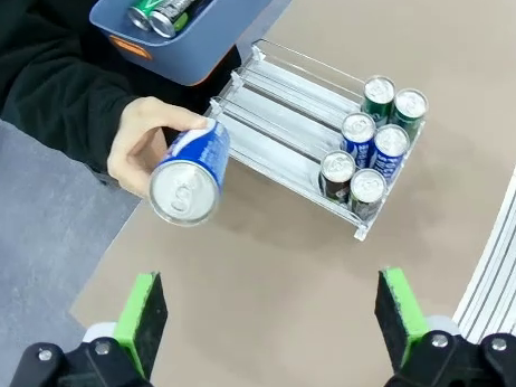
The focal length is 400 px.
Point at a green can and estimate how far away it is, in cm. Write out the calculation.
Pixel: (378, 87)
Endpoints: (364, 98), (392, 102)
Size in pixels = √((392 - 364)² + (102 - 98)²) = 28 px
Physical size ≈ 4.4 cm
Distance from the camera = focal length × physical size / size in pixels = 400 × 4.4 / 28 = 62.9 cm
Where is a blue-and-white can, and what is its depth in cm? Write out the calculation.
Pixel: (357, 124)
Endpoints: (343, 140), (372, 140)
Size in pixels = 372 - 343 = 29 px
Physical size ≈ 4.4 cm
Distance from the camera = focal length × physical size / size in pixels = 400 × 4.4 / 29 = 60.7 cm
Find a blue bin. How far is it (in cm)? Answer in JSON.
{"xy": [241, 5], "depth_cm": 53.6}
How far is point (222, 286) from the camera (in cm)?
66.4
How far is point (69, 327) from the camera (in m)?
1.51
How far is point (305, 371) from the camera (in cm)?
58.9
